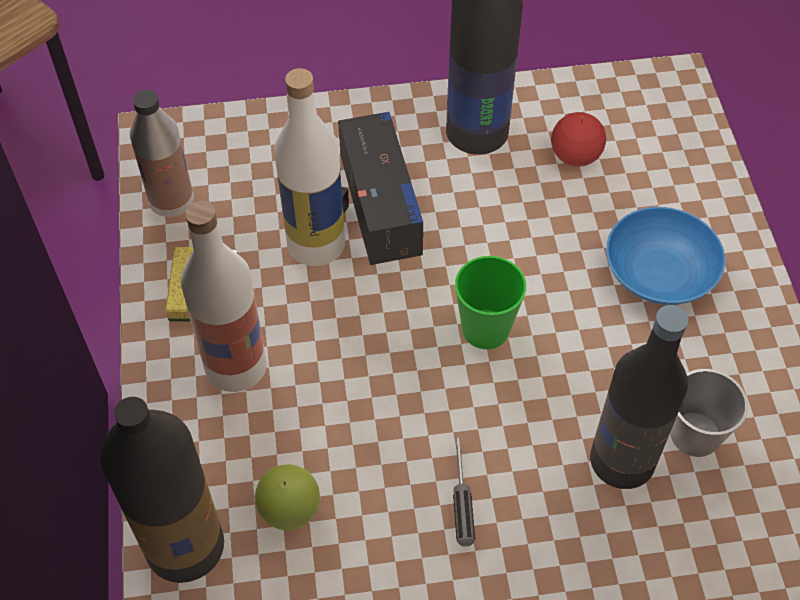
**Estimate depth: the box near x=380, y=188.
Options: 3 feet | 5 feet | 1 foot | 9 feet**
5 feet

**Please give distance of the screwdriver near x=463, y=506 from the bottle near x=160, y=157.
Options: 4 feet | 6 feet | 2 feet | 3 feet**
2 feet

**Who's farther from the camera here, the bottle near x=160, y=157 or the surface at x=82, y=130?
Options: the bottle near x=160, y=157 | the surface at x=82, y=130**
the surface at x=82, y=130

**Please determine how far apart the surface at x=380, y=138 and the cup near x=708, y=412 are.
Options: 2 feet | 1 foot | 3 feet**
2 feet

**From this vantage point, how far off is the cup near x=708, y=412?
Options: 5 feet | 8 feet**
5 feet

**Give an estimate of the distance between the surface at x=612, y=266 and the surface at x=373, y=176.
Options: 1 foot | 2 feet**
1 foot

**Quick sanity check: the screwdriver near x=463, y=506 more than 6 feet out from the camera?
Options: Yes | No**
No

**What distance separates the surface at x=373, y=176 from the camera?
Options: 7 feet | 17 feet | 11 feet | 5 feet**
5 feet

